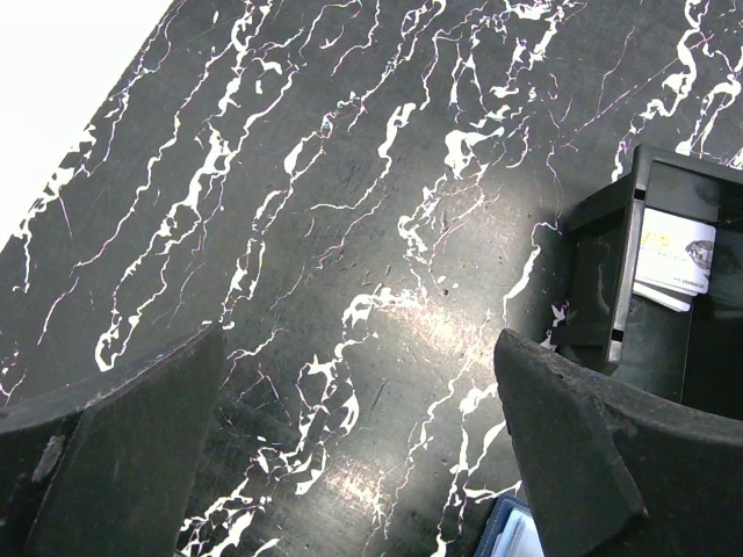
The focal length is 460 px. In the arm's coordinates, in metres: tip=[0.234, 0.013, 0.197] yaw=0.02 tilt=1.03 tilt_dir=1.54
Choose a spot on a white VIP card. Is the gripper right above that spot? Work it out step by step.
White VIP card: at (675, 258)
Where the gripper would land: (341, 347)
Offset right in the picture ≈ 0.251 m
Offset up in the picture ≈ 0.068 m
Picture right, in the arm's axes = (cos(yaw), sin(yaw)) = (cos(0.02), sin(0.02)) = (1.000, 0.020)
Picture up, in the arm's axes = (-sin(yaw), cos(yaw)) = (-0.020, 1.000)
Move = offset right · picture right + offset up · picture up = 0.251 · (1.000, 0.020) + 0.068 · (-0.020, 1.000) = (0.250, 0.073) m
Goal = tip + move = (0.234, 0.013) + (0.250, 0.073) = (0.484, 0.086) m
Distance to move = √(0.250² + 0.073²) = 0.260 m
Lined up (within 0.02 m)? 0.260 ≥ 0.02, so no
